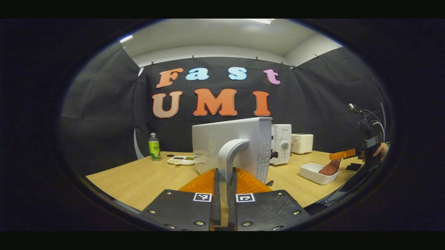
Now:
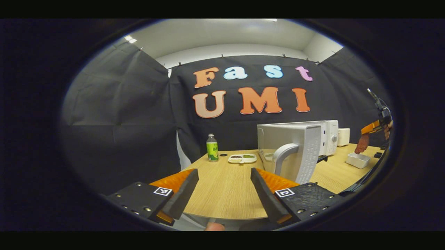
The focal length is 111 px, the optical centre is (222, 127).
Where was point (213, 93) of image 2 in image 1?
[171, 94]
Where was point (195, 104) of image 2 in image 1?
[153, 104]
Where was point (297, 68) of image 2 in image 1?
[265, 71]
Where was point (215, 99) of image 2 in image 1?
[171, 100]
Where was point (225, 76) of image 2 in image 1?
[187, 77]
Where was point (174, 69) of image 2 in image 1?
[145, 68]
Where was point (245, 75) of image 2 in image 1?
[207, 76]
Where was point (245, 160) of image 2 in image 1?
[185, 162]
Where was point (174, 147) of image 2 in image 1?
[131, 145]
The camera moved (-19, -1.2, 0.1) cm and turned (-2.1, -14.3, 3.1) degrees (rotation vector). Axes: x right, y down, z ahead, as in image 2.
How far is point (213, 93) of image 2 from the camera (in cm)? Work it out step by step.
Same point in image 1: (171, 94)
Lens distortion: too large to triangulate
Depth by eye ≈ 107.0 cm
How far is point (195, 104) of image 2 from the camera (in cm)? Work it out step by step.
Same point in image 1: (153, 104)
Lens distortion: too large to triangulate
Depth by eye ≈ 111.5 cm
